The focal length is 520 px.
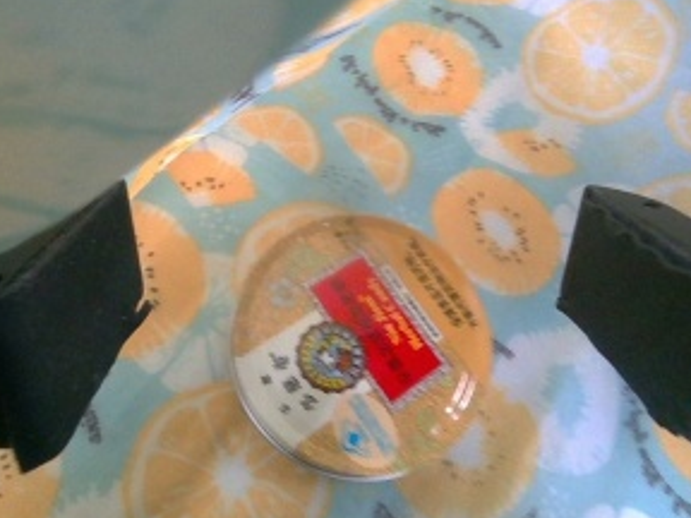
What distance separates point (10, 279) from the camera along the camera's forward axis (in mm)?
63

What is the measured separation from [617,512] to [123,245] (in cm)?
15.7

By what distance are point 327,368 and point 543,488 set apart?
0.252 feet

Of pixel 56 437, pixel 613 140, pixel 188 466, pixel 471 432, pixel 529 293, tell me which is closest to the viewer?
pixel 56 437

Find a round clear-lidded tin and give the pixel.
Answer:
(361,341)

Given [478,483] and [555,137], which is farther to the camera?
[555,137]

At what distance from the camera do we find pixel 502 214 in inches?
7.45

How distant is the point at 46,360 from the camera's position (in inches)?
2.66

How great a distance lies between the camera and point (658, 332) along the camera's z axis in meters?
0.08

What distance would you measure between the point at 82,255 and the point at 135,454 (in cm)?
7.8

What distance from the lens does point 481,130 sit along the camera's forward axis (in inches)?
7.90

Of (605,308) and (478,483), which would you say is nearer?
(605,308)

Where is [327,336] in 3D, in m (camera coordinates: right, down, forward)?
(-0.005, 0.020, 0.133)

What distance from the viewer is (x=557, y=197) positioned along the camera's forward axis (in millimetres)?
196

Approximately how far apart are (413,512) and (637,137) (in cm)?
15.7

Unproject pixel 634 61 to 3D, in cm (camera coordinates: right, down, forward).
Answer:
(11.0, -7.5, 20.3)

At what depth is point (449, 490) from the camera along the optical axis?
5.77 inches

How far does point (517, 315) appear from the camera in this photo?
0.17 m
